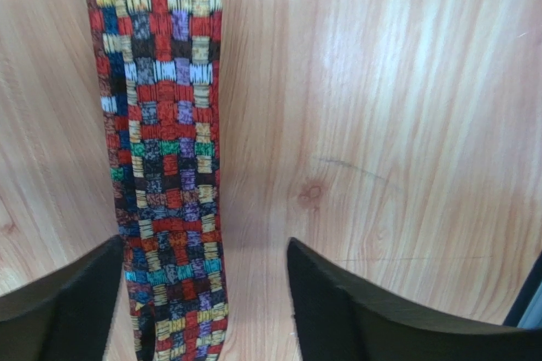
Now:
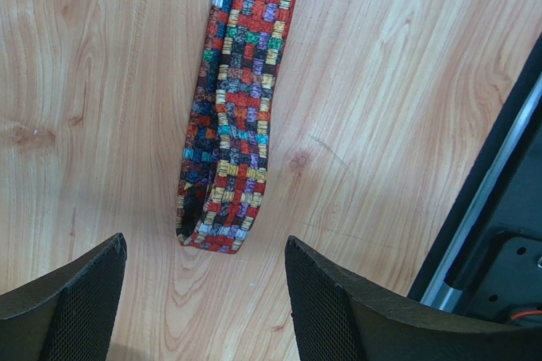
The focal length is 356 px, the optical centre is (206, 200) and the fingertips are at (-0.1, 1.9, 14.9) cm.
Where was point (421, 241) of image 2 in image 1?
[528, 240]
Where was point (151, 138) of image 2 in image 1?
[103, 221]
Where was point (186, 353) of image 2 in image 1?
out of view
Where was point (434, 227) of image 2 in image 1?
out of view
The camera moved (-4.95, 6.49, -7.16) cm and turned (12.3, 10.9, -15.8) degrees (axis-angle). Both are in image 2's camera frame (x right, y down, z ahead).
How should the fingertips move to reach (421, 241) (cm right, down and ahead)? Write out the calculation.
Match in image 1: (528, 240)
Lens distortion: small
Without the rotation = (528, 240) rotated by (-12.3, -10.9, 15.8) degrees = (409, 382)
Shift in y = 382 − 241 = 141 px
Pixels from centre = 382 − 200 = 182 px
Depth = (focal length × move down − pixels from centre × move ahead) ÷ shift = (356 × 6.49 − 182 × (-7.16)) ÷ 141 = (2310.44 − (-1303.12)) ÷ 141 = 3613.56 ÷ 141 = 25.6 cm
Right of the camera = (x − centre x) × depth ÷ focal length = (421 − 206) × 25.6 ÷ 356 = 15.5 cm
Down from the camera = (y − centre y) × depth ÷ focal length = (241 − 200) × 25.6 ÷ 356 = 2.9 cm
Offset = (right, down, depth) − fingertips = (15.5, 2.9, 25.6) − (-0.1, 1.9, 14.9) = (15.6, 1.0, 10.7) cm
Between the fingers? no
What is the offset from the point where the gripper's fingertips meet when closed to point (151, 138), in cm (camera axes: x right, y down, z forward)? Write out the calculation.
Match in image 1: (103, 221)
Lens distortion: small
Without the rotation = (103, 221) rotated by (-12.3, -10.9, 15.8) degrees = (7, 261)
Shift in x = 7 − 151 = -144 px
Pixels from centre = 7 − 206 = -199 px
Depth = (focal length × move right − pixels from centre × move ahead) ÷ shift = (356 × (-4.95) − (-199) × (-7.16)) ÷ (-144) = (-1762.2 − 1424.84) ÷ (-144) = -3187.04 ÷ (-144) = 22.1 cm
Right of the camera = (x − centre x) × depth ÷ focal length = (151 − 206) × 22.1 ÷ 356 = -3.4 cm
Down from the camera = (y − centre y) × depth ÷ focal length = (138 − 200) × 22.1 ÷ 356 = -3.8 cm
Offset = (right, down, depth) − fingertips = (-3.4, -3.8, 22.1) − (-0.1, 1.9, 14.9) = (-3.3, -5.7, 7.2) cm
Between the fingers? no
